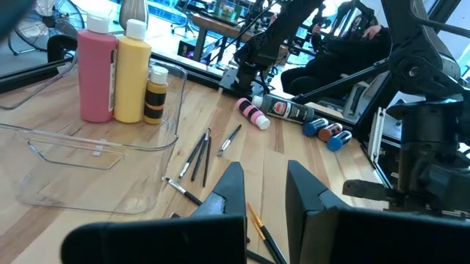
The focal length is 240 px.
Q1. Along the viewing direction, how far away is the ochre paint bottle located at (157, 85)? Roughly is fine. Use a full sentence.
A1. The camera's distance to the ochre paint bottle located at (157, 85) comes out to 40 centimeters.

Q2. I'd like the real length of the ochre paint bottle located at (157, 85), please. Roughly is fine. Use a full sentence.
A2. In real life, the ochre paint bottle located at (157, 85) is about 10 centimeters long.

